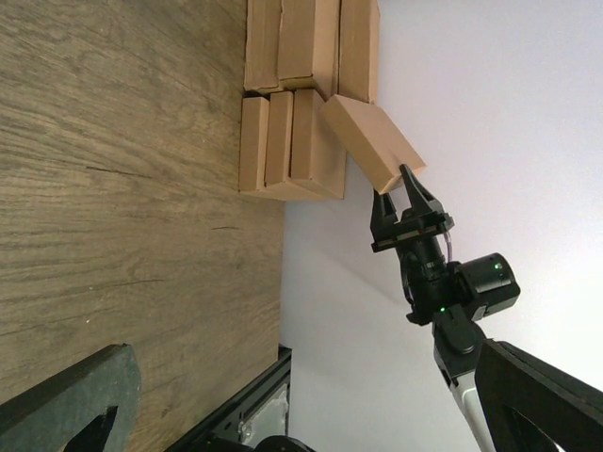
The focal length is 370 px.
Given point (x=470, y=372) and point (x=144, y=41), the farther one from the lens is point (x=470, y=372).
The scene depth at point (x=269, y=363) is 66.7 cm.
When point (x=198, y=311) and point (x=129, y=377) are compared by camera distance, the farther is point (x=198, y=311).
